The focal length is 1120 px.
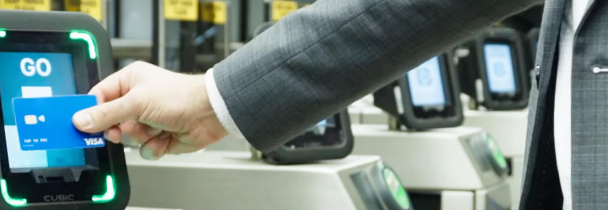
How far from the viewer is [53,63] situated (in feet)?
3.90

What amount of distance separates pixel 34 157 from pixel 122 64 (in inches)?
282

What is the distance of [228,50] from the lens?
13.2ft

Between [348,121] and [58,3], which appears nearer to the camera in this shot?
[348,121]

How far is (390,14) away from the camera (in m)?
1.19

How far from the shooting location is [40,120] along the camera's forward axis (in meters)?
1.11

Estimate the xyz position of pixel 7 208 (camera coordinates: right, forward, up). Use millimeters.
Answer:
(-295, 1111, -103)

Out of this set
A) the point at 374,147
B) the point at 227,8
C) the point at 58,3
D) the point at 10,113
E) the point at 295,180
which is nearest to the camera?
the point at 10,113

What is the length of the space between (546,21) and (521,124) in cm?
219

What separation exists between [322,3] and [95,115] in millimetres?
283

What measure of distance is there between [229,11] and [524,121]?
4.70ft

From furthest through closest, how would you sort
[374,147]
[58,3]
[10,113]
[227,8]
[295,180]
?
[227,8] → [58,3] → [374,147] → [295,180] → [10,113]

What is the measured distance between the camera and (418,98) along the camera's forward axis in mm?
2608

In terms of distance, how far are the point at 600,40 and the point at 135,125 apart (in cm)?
50

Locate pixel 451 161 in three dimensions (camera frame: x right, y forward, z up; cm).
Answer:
(32, 243, -12)

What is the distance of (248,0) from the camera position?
11.3m

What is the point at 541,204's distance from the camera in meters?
1.05

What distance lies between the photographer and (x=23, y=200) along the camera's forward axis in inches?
44.6

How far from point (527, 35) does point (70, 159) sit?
3.12m

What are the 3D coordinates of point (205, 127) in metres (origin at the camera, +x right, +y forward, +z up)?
(-0.11, 1.26, -0.03)

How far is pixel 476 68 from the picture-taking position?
3.46 meters

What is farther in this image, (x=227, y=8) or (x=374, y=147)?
(x=227, y=8)

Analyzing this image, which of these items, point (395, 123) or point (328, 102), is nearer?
point (328, 102)
